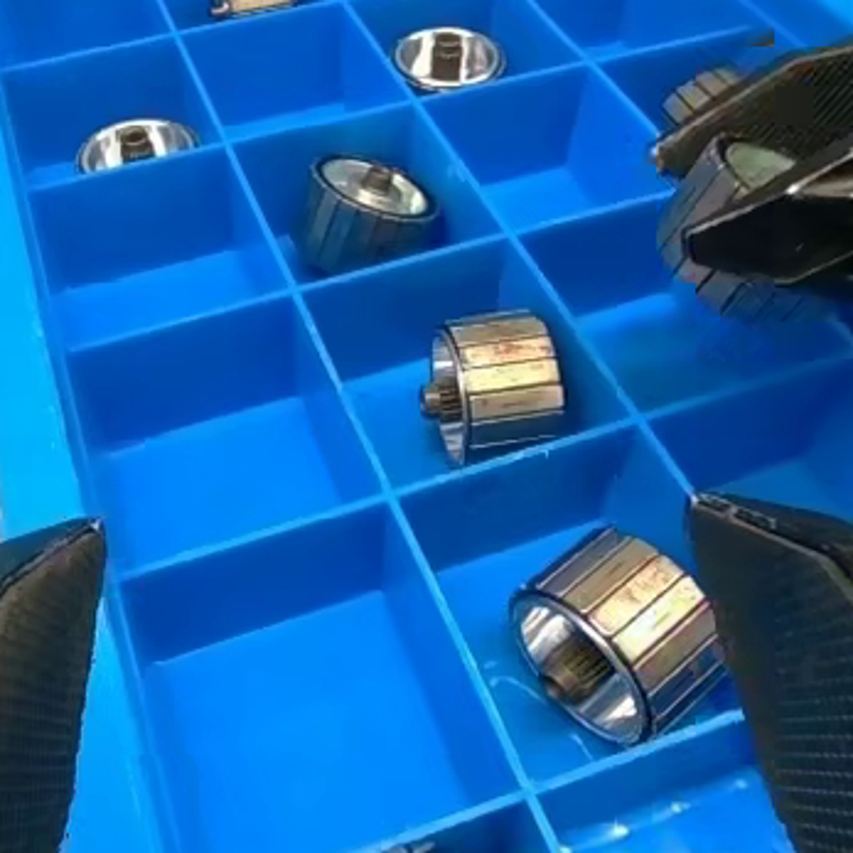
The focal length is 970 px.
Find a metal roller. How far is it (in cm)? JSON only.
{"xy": [615, 628], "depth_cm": 16.7}
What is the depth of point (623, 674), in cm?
16.7
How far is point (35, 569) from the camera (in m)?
0.086
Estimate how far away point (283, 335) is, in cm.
22.0
